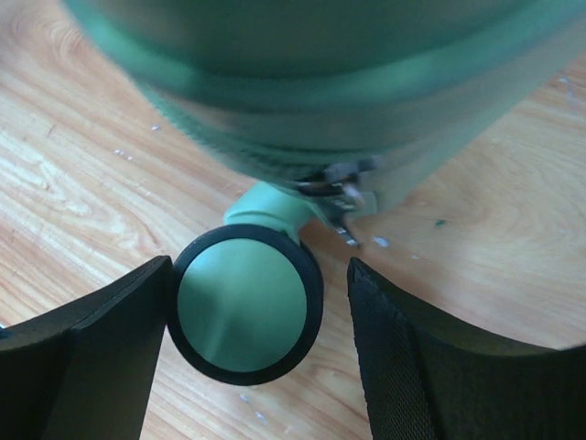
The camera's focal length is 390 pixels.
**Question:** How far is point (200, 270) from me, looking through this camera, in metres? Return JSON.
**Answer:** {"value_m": 0.127}

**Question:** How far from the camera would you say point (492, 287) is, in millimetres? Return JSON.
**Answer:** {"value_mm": 162}

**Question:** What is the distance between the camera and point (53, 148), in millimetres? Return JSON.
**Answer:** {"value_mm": 224}

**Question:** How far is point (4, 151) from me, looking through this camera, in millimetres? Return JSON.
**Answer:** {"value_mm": 233}

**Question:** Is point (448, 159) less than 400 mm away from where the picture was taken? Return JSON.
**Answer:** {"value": true}

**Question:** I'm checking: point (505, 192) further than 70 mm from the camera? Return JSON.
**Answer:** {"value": true}

